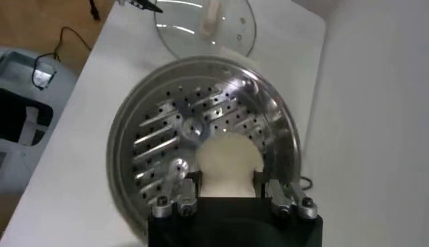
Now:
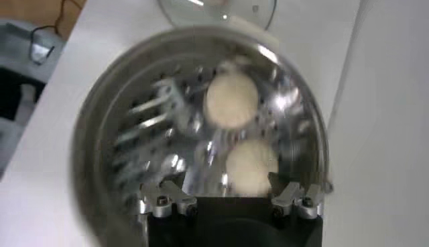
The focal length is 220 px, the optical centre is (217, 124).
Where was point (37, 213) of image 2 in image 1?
[48, 226]
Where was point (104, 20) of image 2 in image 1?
[109, 52]
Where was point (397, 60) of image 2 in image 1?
[363, 80]
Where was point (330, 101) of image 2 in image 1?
[308, 116]
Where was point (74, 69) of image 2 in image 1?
[83, 95]
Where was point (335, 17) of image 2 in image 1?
[308, 45]
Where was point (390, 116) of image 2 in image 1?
[360, 128]
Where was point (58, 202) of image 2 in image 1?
[67, 215]
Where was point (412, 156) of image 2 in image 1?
[382, 163]
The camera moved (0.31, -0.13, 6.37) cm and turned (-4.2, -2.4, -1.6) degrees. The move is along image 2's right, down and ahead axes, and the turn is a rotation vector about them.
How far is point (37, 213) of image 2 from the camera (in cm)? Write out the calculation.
Same point in image 1: (48, 226)
Lens distortion: small
Without the rotation = (48, 226) rotated by (4.2, 2.4, 1.6) degrees = (64, 200)
Disparity in x = 64 − 37 = 27 px
Pixels from centre = 64 − 217 = -153 px
Depth = (focal length × move right − pixels from centre × move ahead) / disparity = (220 × 0.31 − (-153) × 6.37) / 27 = (68.2 − (-974.61)) / 27 = 1042.81 / 27 = 38.6 cm
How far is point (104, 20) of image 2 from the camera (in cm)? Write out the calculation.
Same point in image 1: (109, 52)
Lens distortion: small
Without the rotation = (109, 52) rotated by (4.2, 2.4, 1.6) degrees = (120, 32)
Disparity in x = 120 − 104 = 16 px
Pixels from centre = 120 − 217 = -97 px
Depth = (focal length × move right − pixels from centre × move ahead) / disparity = (220 × 0.31 − (-97) × 6.37) / 16 = (68.2 − (-617.89)) / 16 = 686.09 / 16 = 42.9 cm
